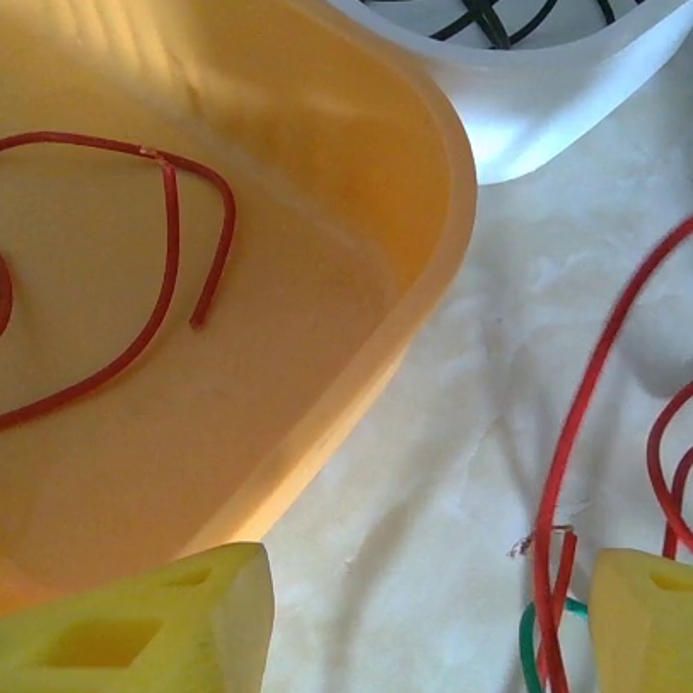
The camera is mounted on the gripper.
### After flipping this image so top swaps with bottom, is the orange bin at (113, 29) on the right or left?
left

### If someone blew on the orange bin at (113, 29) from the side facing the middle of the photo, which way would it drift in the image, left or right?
left

